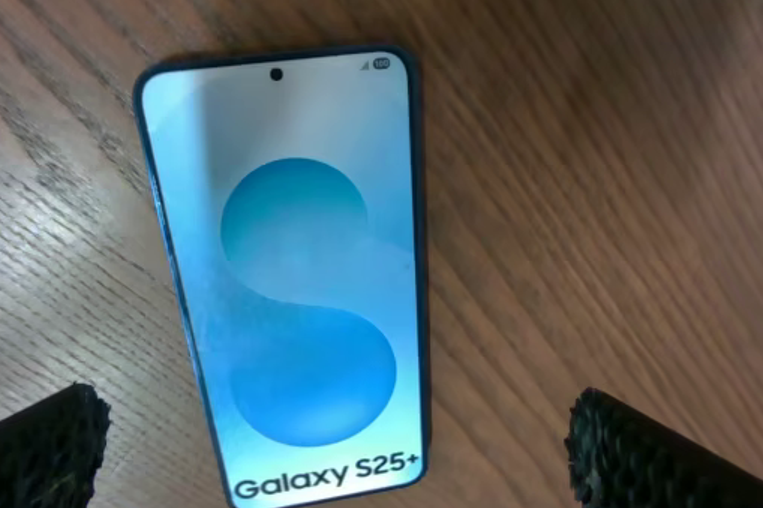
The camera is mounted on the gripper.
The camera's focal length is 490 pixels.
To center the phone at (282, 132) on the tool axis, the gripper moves 1.6cm left and 4.0cm up.
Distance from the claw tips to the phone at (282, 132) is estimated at 7.8cm.
